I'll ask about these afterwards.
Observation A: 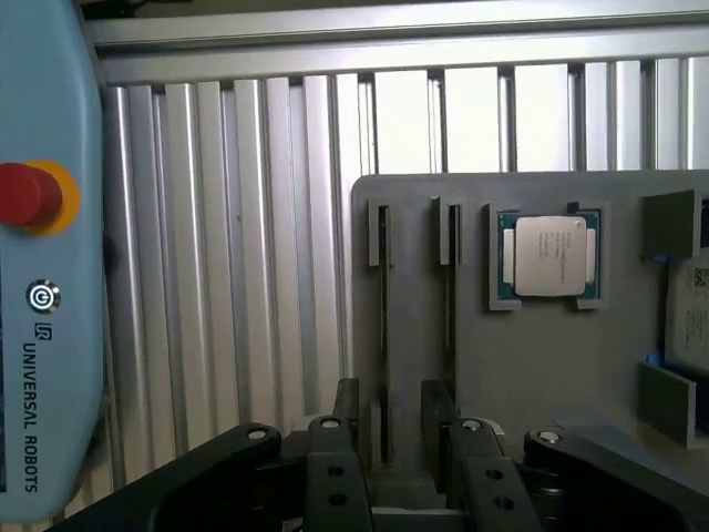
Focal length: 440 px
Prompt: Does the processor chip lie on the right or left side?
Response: right

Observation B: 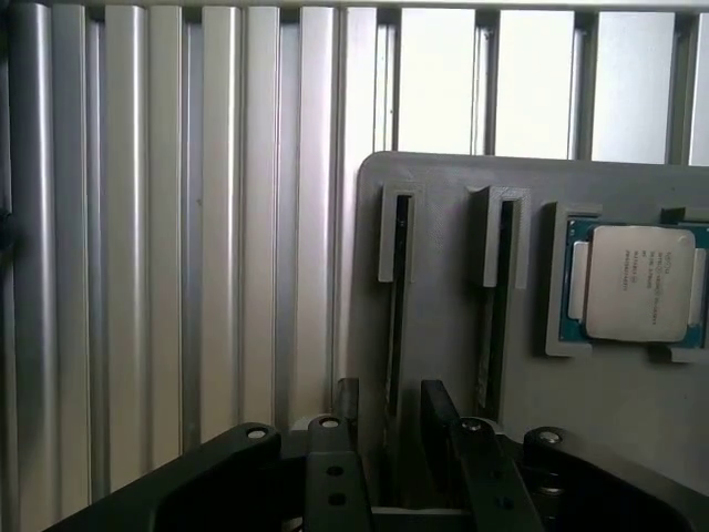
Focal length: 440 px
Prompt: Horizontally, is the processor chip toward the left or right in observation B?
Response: right

